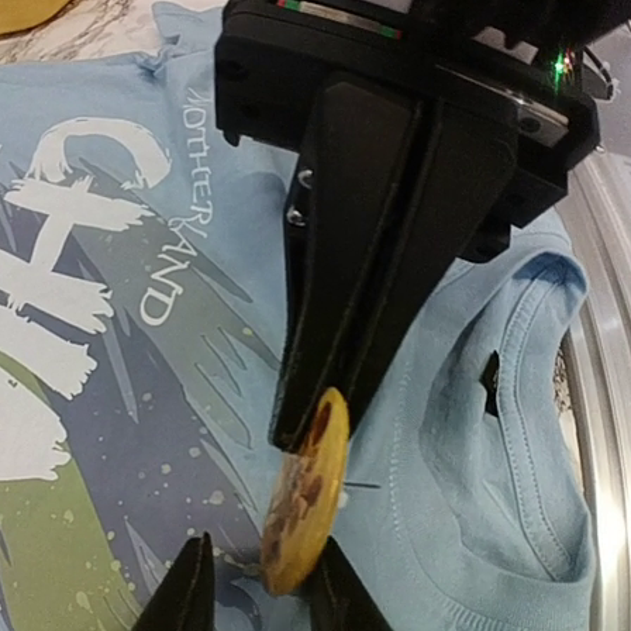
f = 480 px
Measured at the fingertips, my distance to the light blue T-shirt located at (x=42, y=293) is 6.4 in.
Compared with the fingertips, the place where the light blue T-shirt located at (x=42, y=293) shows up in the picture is higher.
